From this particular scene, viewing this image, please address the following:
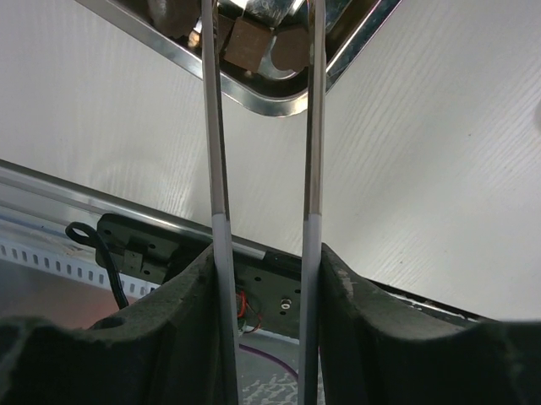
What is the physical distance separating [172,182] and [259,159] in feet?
0.247

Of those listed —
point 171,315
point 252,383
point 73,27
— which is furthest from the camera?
point 252,383

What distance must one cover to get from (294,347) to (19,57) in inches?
14.82

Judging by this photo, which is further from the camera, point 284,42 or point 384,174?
point 384,174

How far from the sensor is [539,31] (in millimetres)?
195

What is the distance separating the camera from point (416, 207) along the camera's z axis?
281 millimetres

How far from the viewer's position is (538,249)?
0.965 ft

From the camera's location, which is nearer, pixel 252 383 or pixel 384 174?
pixel 384 174

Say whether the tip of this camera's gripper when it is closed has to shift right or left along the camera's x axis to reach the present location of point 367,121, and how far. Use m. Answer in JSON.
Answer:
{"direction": "right", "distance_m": 0.064}

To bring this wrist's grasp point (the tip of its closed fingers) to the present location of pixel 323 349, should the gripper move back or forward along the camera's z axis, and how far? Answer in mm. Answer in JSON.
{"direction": "back", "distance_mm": 38}

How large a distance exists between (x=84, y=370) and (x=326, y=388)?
0.081 metres

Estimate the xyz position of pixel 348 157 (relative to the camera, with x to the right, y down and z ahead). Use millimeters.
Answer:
(55, -32, 258)

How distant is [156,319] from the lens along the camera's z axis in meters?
0.076

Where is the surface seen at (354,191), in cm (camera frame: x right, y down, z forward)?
(6.4, -0.9, 27.7)

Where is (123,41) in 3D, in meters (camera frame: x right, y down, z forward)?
(-0.090, -0.098, 0.223)

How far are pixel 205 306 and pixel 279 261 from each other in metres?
0.241

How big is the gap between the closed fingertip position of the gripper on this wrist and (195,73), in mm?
126

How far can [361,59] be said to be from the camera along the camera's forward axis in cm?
21.5

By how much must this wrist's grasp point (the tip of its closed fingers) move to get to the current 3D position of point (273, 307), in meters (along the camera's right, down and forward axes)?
(0.003, 0.087, 0.220)

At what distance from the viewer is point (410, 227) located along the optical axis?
0.964 ft

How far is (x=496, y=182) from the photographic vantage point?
0.258m

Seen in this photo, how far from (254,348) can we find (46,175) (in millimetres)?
285

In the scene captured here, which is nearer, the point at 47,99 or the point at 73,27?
the point at 73,27

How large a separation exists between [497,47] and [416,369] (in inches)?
8.58

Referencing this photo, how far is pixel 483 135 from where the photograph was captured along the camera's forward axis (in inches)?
9.31

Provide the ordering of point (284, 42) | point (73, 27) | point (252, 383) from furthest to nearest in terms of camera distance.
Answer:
point (252, 383) → point (73, 27) → point (284, 42)

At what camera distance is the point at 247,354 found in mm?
441
